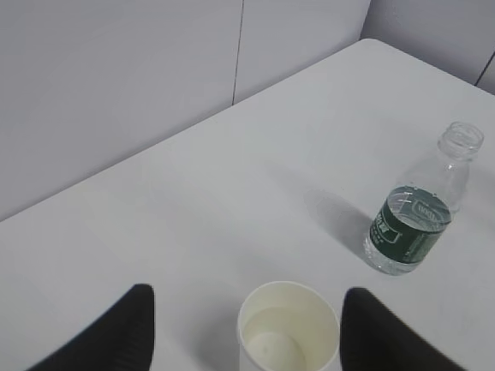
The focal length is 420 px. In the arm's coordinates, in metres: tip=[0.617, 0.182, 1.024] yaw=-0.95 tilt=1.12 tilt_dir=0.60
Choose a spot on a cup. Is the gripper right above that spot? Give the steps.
Cup: pixel (288, 343)
Where the gripper would land: below the picture
Gap right in the picture ~ 0.046 m
Gap up in the picture ~ 0.097 m
Picture right, in the arm's axes = (cos(yaw), sin(yaw)) = (cos(-0.95), sin(-0.95)) = (0.582, -0.813)
Picture up, in the arm's axes = (-sin(yaw), cos(yaw)) = (0.813, 0.582)
Move = gap right * picture right + gap up * picture up = 0.046 * (0.582, -0.813) + 0.097 * (0.813, 0.582) = (0.106, 0.019) m
Target = tip + move = (0.617, 0.182) + (0.106, 0.019) = (0.723, 0.201) m
Distance to move = sqrt(0.106**2 + 0.019**2) = 0.108 m
Lined up (within 0.02 m)? 0.108 >= 0.02, so no
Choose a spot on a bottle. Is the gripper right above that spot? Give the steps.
Bottle: pixel (412, 223)
Where the gripper would land: below the picture
Gap right in the picture ~ 0.163 m
Gap up in the picture ~ 0.193 m
Picture right, in the arm's axes = (cos(yaw), sin(yaw)) = (cos(-0.95), sin(-0.95)) = (0.582, -0.813)
Picture up, in the arm's axes = (-sin(yaw), cos(yaw)) = (0.813, 0.582)
Move = gap right * picture right + gap up * picture up = 0.163 * (0.582, -0.813) + 0.193 * (0.813, 0.582) = (0.252, -0.020) m
Target = tip + move = (0.617, 0.182) + (0.252, -0.020) = (0.869, 0.162) m
Distance to move = sqrt(0.252**2 + (-0.020)**2) = 0.253 m
Lined up (within 0.02 m)? 0.253 >= 0.02, so no
